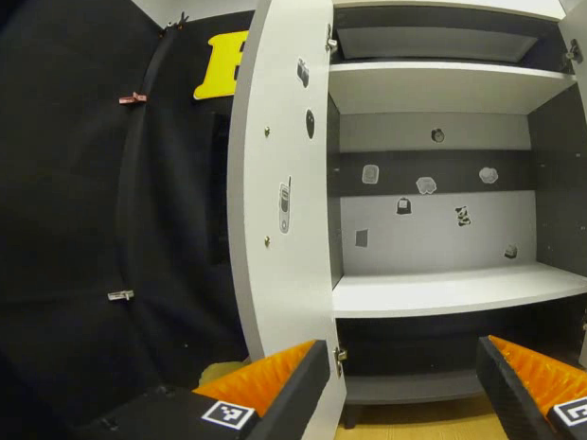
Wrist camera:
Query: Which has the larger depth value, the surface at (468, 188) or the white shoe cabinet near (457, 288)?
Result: the surface at (468, 188)
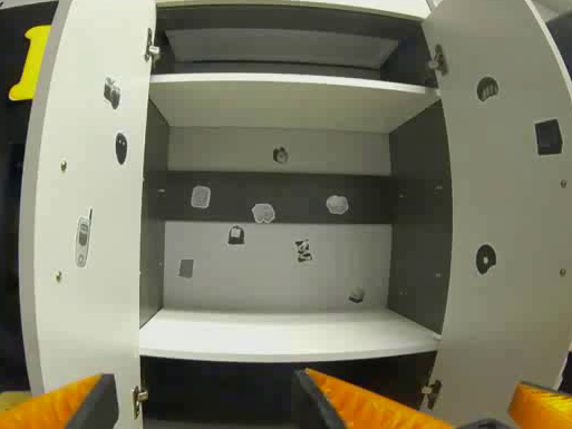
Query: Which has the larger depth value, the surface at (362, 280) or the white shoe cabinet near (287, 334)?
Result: the surface at (362, 280)
